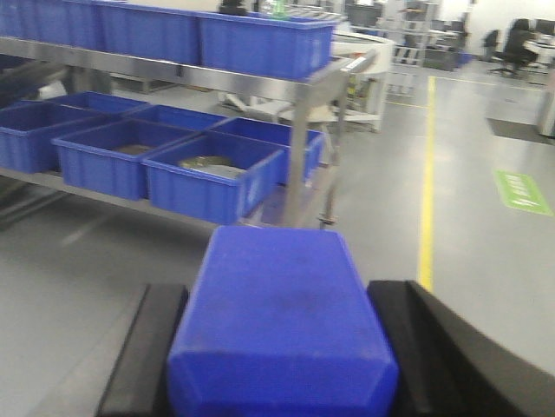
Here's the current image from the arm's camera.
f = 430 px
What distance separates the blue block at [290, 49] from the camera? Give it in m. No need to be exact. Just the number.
1.13
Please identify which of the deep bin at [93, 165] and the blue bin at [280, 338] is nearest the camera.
blue bin
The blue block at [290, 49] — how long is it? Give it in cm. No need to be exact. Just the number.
38
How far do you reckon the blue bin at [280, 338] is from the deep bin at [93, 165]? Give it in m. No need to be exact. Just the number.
1.50
